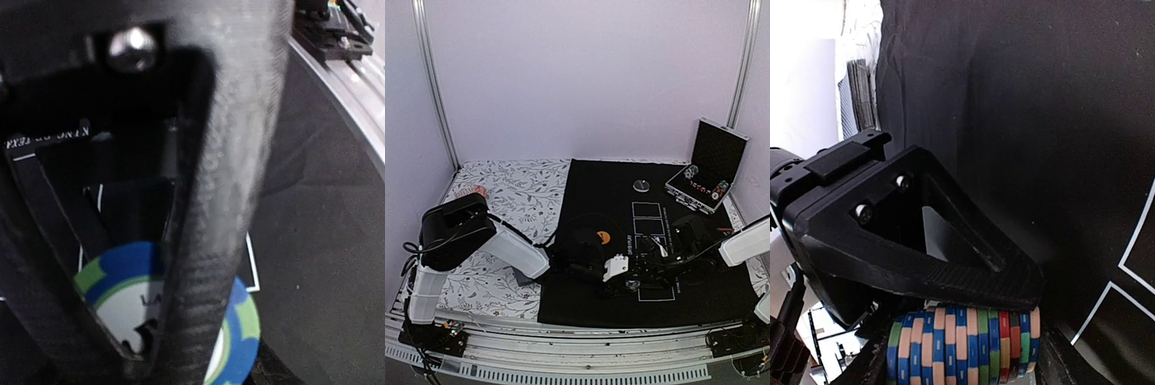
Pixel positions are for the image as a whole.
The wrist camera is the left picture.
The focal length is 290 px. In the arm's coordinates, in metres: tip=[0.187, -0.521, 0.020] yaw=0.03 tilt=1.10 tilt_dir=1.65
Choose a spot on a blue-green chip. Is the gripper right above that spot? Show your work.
Blue-green chip: at (235, 335)
Going straight down, the gripper lands at: (164, 332)
Gap right in the image ~ 0.019 m
Gap up in the image ~ -0.009 m
Image right, in the arm's axes = (cos(yaw), sin(yaw)) = (cos(0.03), sin(0.03)) = (1.000, 0.030)
Image up, in the arm's axes = (-sin(yaw), cos(yaw)) = (-0.030, 1.000)
Move = gap right * image right + gap up * image up = 0.019 * (1.000, 0.030) + (-0.009) * (-0.030, 1.000) = (0.019, -0.008) m
Goal = tip + move = (0.187, -0.521) + (0.019, -0.008) = (0.206, -0.529) m
Distance to move = sqrt(0.019**2 + (-0.008)**2) = 0.021 m
Lined up (within 0.02 m)? 0.021 >= 0.02, so no
